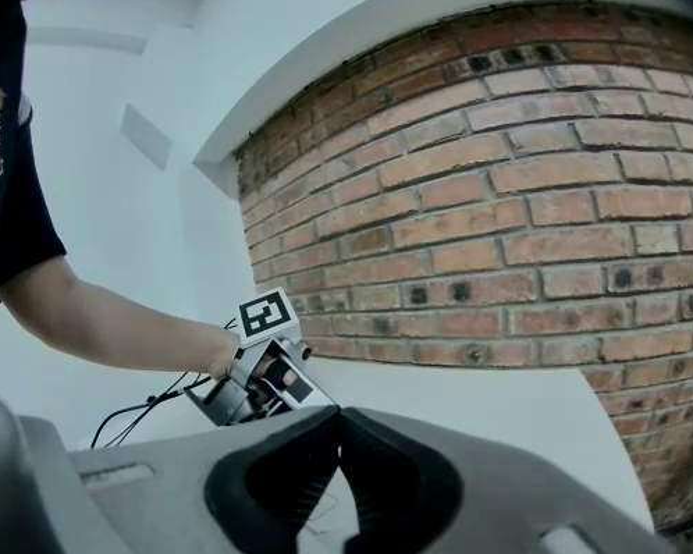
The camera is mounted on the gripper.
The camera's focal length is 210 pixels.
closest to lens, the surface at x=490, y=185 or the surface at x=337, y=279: the surface at x=490, y=185
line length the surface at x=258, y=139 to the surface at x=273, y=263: 16in
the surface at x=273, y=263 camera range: 24in
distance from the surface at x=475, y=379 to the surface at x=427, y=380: 3in
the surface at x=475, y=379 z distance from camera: 12in
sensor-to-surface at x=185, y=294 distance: 20in
